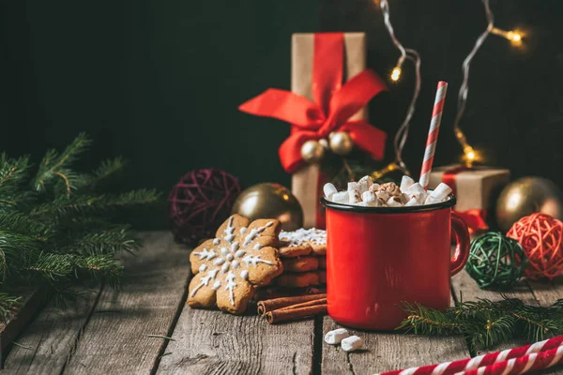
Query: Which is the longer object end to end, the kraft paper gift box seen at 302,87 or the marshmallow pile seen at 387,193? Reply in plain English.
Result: Between the kraft paper gift box seen at 302,87 and the marshmallow pile seen at 387,193, the physically larger object is the kraft paper gift box.
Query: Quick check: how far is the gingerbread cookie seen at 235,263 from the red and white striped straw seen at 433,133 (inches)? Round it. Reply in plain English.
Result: The 3D distance between the gingerbread cookie seen at 235,263 and the red and white striped straw seen at 433,133 comes to 6 inches.
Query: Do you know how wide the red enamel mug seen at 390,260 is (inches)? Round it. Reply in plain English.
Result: Edge to edge, the red enamel mug seen at 390,260 spans 4 inches.
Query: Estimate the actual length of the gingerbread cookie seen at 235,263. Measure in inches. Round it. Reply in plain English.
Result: In real life, the gingerbread cookie seen at 235,263 is about 3 inches long.
